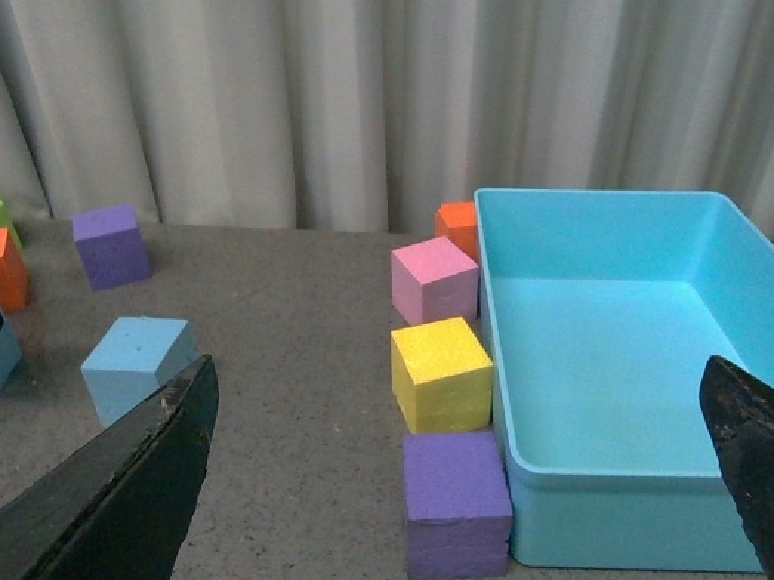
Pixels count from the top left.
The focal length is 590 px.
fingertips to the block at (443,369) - 321 mm.
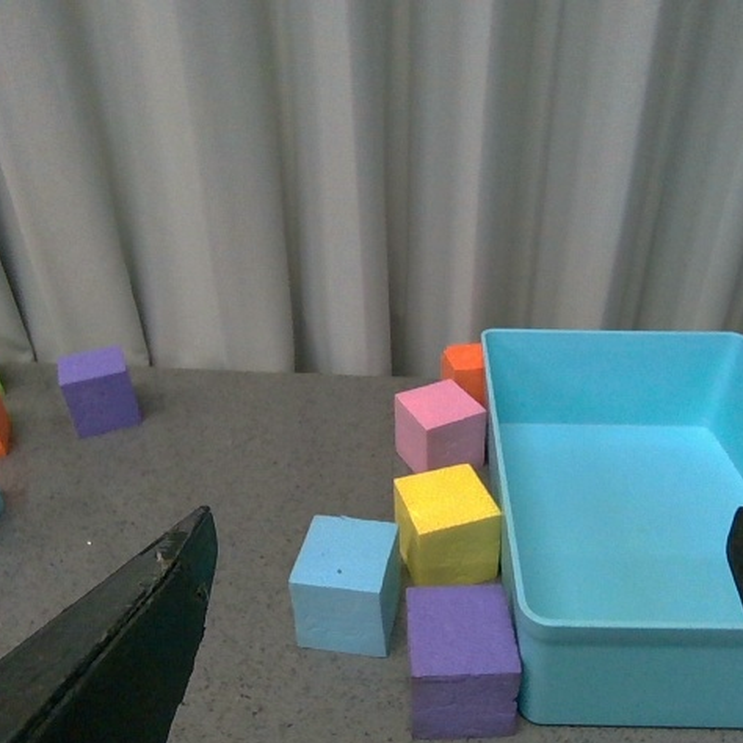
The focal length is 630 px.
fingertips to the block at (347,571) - 302 mm.
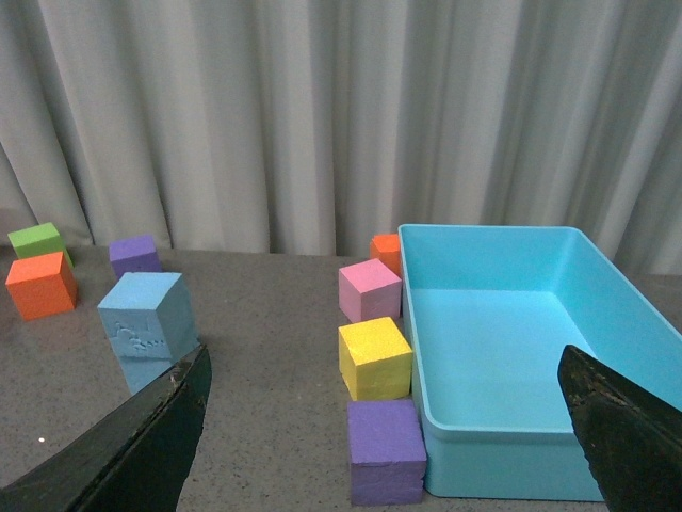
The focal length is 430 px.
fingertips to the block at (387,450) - 261 mm.
